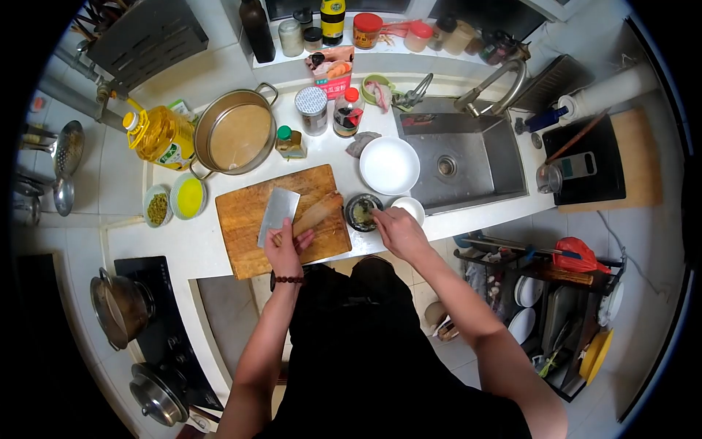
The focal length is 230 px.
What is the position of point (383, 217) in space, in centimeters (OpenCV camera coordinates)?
(5.4, 0.7, 46.2)

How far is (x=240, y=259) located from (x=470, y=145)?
1127mm

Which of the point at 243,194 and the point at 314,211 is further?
the point at 243,194

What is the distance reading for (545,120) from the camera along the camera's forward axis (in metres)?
0.675

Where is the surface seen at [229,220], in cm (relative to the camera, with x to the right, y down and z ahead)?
(-39.8, 1.7, 62.4)

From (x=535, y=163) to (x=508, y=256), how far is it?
66.5 centimetres

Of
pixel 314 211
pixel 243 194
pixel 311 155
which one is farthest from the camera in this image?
pixel 311 155

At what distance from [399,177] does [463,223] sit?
283 millimetres

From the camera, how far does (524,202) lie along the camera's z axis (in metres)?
0.775

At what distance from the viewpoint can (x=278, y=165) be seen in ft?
2.236

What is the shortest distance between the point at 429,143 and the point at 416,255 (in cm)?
69.9

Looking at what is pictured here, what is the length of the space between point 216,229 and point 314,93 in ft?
1.736

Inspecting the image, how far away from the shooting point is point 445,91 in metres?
0.745

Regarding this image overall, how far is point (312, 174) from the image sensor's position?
0.662 meters

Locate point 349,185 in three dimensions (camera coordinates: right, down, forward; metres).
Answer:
(-0.023, -0.091, 0.693)

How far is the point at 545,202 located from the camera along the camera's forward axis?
0.788m

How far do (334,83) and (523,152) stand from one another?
0.854 m

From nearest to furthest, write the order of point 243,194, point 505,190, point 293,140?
point 293,140 < point 243,194 < point 505,190

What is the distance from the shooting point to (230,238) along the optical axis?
628mm

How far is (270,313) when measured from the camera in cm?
36.4

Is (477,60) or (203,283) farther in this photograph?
(203,283)

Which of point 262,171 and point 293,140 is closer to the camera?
point 293,140

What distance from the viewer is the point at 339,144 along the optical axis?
2.274 feet
